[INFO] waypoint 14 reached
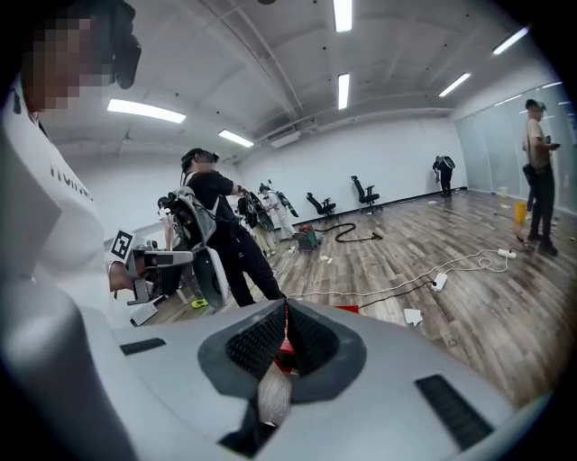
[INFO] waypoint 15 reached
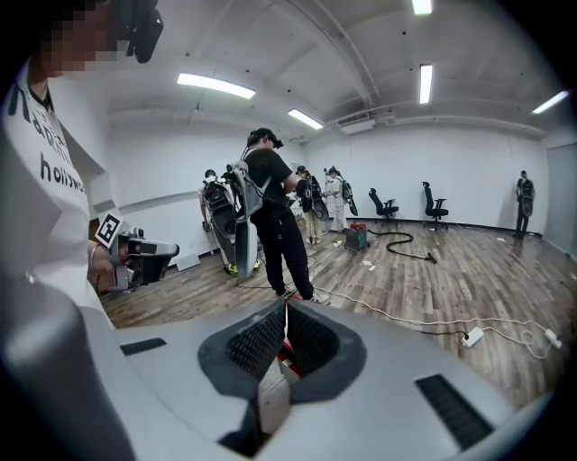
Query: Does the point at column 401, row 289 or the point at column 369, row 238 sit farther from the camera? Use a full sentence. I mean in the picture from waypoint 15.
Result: Between the point at column 369, row 238 and the point at column 401, row 289, the one that lies farther from the camera is the point at column 369, row 238.
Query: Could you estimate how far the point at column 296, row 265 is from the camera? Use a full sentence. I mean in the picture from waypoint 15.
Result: Looking through the camera, the point at column 296, row 265 is about 1.09m away.
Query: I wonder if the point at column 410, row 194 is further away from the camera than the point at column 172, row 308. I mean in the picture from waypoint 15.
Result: Yes.
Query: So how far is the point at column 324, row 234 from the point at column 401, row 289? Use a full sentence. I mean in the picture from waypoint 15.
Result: Measured in 3D, the distance from the point at column 324, row 234 to the point at column 401, row 289 is 2.23m.
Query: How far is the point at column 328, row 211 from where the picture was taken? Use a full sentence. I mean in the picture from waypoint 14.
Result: Seen from the camera, the point at column 328, row 211 lies at a depth of 4.18m.
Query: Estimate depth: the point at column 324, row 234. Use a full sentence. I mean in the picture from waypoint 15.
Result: The distance between the lens and the point at column 324, row 234 is 3.25m.
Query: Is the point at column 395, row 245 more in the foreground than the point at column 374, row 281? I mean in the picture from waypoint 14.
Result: No.
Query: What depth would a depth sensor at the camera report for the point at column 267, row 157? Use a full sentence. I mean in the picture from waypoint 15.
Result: Along the camera's viewing axis, the point at column 267, row 157 is 0.85m out.
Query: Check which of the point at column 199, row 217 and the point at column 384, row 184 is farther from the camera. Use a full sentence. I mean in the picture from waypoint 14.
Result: Out of the point at column 199, row 217 and the point at column 384, row 184, the one further from the camera is the point at column 384, row 184.
